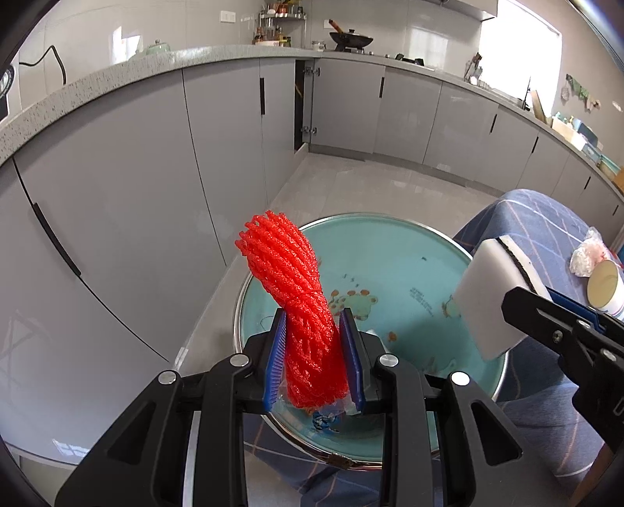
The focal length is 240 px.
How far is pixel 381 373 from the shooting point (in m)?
0.072

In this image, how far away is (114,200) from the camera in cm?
31.0

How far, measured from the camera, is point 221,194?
68.2 centimetres

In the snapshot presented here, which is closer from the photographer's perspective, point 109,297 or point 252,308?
point 252,308

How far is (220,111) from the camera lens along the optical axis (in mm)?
534

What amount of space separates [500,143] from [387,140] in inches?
34.16

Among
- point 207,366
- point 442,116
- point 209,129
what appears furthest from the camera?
point 442,116

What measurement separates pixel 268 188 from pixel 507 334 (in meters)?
1.077

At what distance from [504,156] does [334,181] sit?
1314mm

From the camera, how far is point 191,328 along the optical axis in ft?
2.200

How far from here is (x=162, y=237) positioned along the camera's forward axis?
1.548 feet

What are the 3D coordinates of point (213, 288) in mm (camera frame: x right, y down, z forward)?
(-344, 110, 779)

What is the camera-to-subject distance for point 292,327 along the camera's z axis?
4.28 inches

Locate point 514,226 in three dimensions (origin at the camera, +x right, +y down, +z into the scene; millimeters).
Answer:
(251, -38, 219)

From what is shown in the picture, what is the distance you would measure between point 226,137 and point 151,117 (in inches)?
11.99

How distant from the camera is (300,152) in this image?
60.59 inches

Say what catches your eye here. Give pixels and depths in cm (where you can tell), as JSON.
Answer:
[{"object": "red foam net sleeve", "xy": [296, 296]}, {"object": "teal basin", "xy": [390, 249], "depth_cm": 25.3}]

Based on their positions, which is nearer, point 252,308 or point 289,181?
point 252,308
